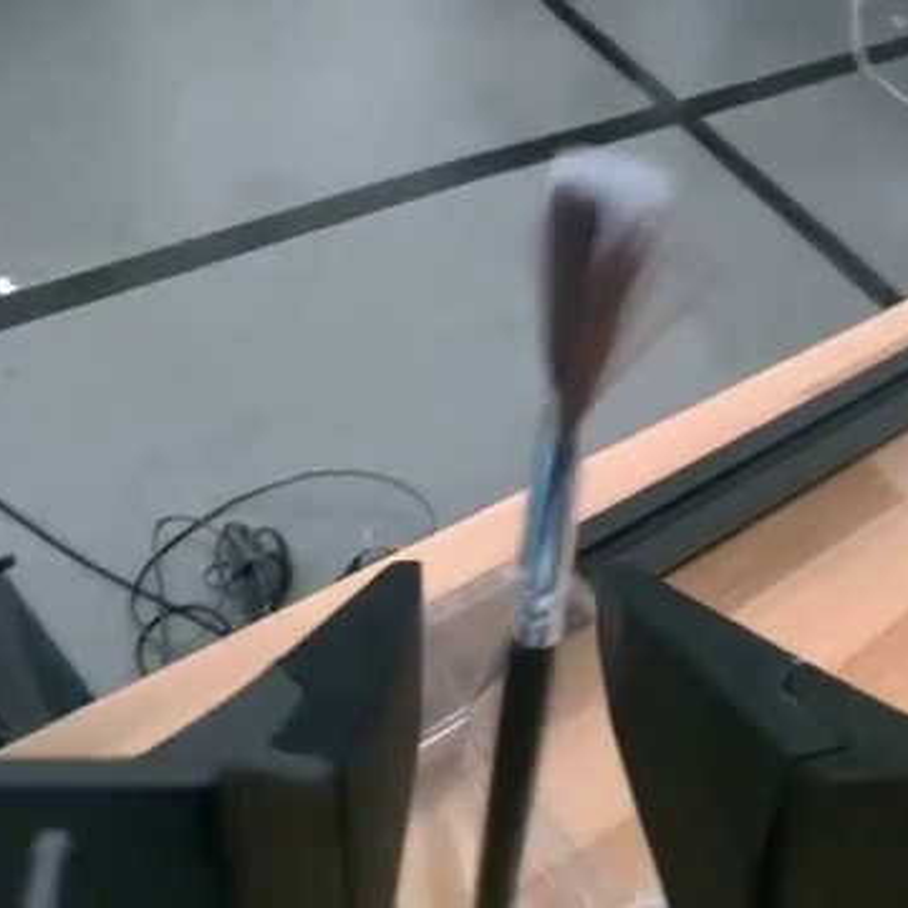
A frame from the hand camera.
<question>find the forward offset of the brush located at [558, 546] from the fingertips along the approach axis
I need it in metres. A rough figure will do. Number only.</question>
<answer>0.01</answer>
